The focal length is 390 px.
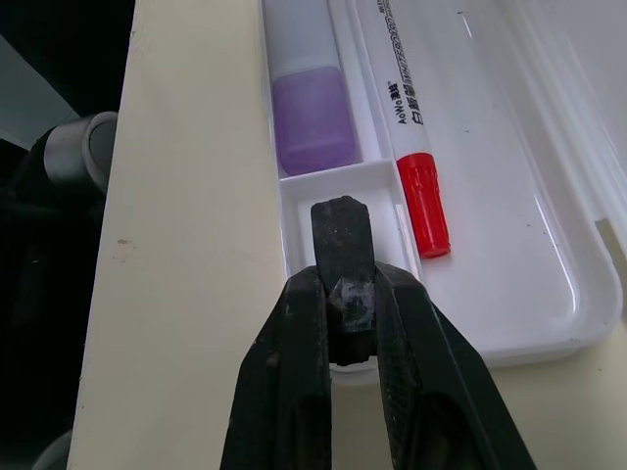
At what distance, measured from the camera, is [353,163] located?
0.430 ft

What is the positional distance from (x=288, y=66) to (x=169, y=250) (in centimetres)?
8.1

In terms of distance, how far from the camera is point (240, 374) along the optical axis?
0.216 ft

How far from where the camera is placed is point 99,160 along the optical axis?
0.987ft

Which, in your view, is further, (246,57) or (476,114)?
(246,57)

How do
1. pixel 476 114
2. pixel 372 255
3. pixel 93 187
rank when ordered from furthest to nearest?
pixel 93 187, pixel 476 114, pixel 372 255

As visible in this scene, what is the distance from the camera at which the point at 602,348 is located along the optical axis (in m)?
0.109

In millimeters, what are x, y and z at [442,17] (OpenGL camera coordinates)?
(56, 91, -158)

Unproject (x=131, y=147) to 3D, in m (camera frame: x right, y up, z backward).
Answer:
(-0.075, 0.038, -0.163)

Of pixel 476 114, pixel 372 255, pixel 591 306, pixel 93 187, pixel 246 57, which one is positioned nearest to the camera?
pixel 372 255

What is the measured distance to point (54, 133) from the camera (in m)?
0.307

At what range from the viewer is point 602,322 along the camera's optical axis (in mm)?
111

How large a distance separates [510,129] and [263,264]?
0.328 feet

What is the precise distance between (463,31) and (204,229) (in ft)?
0.425

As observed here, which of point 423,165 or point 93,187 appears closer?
point 423,165

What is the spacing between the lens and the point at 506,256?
4.80 inches

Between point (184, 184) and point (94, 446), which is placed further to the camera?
point (184, 184)

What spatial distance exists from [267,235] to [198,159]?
0.152 ft

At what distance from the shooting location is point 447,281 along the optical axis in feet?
0.401

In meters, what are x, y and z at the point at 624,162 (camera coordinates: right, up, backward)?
(0.102, 0.024, -0.122)

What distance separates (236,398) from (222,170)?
0.344ft

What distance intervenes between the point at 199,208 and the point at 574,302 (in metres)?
0.128

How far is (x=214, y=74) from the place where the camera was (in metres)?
0.170
